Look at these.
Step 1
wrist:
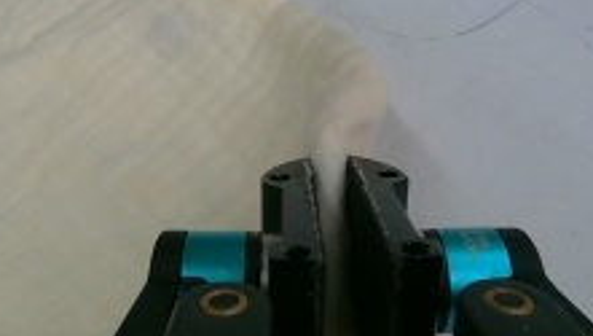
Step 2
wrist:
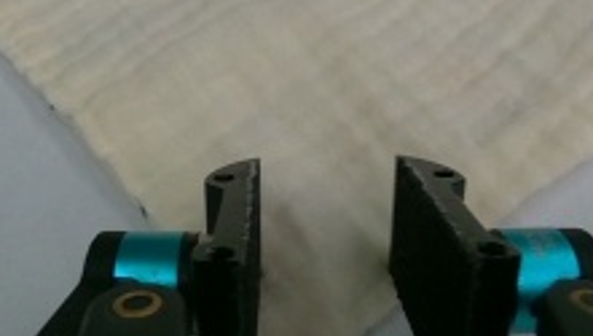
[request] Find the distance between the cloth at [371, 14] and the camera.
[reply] 14.0 cm
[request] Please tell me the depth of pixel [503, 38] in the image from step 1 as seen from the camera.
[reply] 15.2 cm
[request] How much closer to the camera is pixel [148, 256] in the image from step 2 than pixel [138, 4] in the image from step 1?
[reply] 9.1 cm
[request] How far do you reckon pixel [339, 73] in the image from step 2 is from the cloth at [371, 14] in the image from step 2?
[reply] 1.9 cm
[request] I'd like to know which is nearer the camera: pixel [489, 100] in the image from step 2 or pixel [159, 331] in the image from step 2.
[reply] pixel [159, 331] in the image from step 2
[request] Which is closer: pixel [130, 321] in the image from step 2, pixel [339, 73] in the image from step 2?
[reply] pixel [130, 321] in the image from step 2
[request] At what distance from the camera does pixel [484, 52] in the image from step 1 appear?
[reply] 15.1 cm
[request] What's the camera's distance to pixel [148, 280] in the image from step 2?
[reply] 7.7 cm
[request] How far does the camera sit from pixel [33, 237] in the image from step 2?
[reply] 11.2 cm
